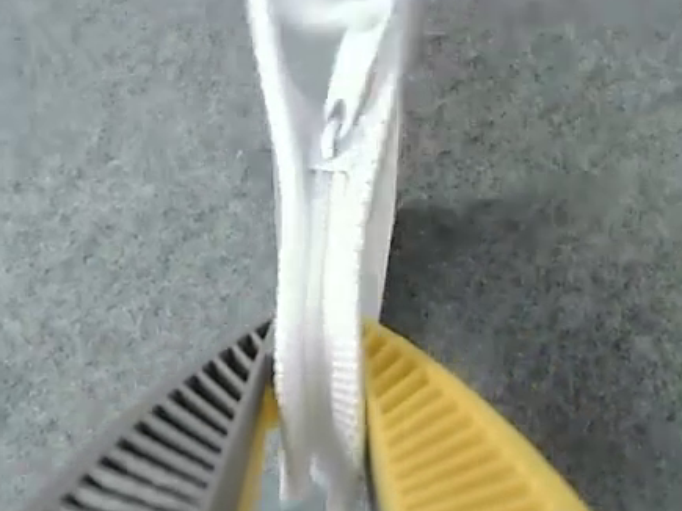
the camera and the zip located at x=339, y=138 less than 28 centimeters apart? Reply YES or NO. YES
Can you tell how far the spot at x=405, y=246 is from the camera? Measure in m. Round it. Estimated at 0.32 meters.
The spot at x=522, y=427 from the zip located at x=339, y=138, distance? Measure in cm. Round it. My estimate is 21 centimeters.
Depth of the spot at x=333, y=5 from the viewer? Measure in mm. Looks like 122 millimeters.
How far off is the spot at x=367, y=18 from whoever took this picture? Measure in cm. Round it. Estimated at 12 centimeters.
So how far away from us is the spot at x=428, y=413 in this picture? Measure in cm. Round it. Estimated at 11 centimeters.
